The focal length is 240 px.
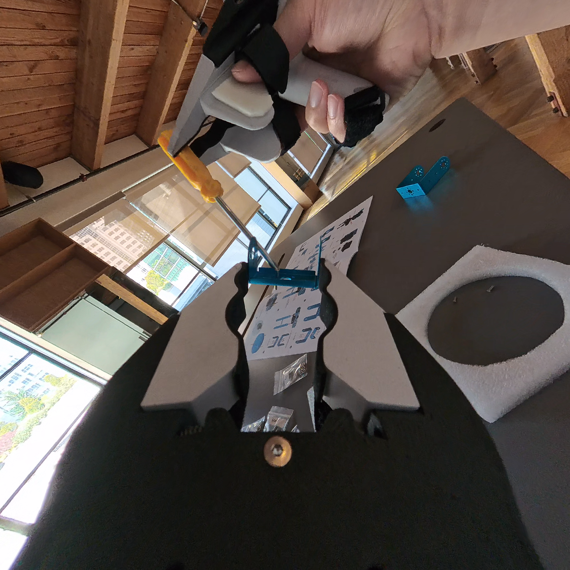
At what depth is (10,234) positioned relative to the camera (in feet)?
7.720

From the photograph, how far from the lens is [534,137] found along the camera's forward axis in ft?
6.179

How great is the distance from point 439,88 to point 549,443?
263.18 inches

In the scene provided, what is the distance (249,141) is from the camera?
0.198m

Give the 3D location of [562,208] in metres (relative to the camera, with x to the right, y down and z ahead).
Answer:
(0.246, -0.068, 0.212)

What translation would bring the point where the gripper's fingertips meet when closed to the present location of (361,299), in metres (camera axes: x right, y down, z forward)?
(0.033, 0.020, -0.053)

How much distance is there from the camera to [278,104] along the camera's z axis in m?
0.193

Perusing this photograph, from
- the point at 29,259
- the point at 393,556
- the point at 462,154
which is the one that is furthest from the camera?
the point at 29,259

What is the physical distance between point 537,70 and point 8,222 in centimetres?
582.3

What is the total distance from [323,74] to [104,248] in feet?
12.898

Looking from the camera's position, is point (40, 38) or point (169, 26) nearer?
point (40, 38)

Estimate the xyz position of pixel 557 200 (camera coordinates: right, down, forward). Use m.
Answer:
(0.250, -0.078, 0.220)

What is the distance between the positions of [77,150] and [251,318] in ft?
13.623

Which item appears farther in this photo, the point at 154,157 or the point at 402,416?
the point at 154,157

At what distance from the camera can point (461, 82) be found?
406.4 centimetres

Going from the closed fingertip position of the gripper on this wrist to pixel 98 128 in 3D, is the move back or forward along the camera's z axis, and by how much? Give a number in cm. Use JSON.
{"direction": "forward", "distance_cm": 275.0}

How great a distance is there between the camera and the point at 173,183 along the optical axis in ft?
14.335

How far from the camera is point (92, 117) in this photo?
282.1 cm

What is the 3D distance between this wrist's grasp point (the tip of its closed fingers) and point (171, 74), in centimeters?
462.7

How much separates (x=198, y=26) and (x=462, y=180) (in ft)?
13.698

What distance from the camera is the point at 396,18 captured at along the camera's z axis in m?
0.136

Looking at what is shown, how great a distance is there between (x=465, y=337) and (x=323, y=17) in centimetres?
24.7

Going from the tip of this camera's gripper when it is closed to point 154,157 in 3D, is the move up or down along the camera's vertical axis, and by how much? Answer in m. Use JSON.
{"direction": "up", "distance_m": 2.209}

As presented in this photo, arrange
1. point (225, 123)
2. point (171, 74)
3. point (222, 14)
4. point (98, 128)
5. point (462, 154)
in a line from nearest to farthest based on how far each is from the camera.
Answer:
1. point (222, 14)
2. point (225, 123)
3. point (462, 154)
4. point (98, 128)
5. point (171, 74)

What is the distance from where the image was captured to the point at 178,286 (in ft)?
12.768

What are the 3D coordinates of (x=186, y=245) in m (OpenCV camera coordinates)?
(-1.681, -0.682, 4.085)

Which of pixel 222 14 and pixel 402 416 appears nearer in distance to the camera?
pixel 402 416
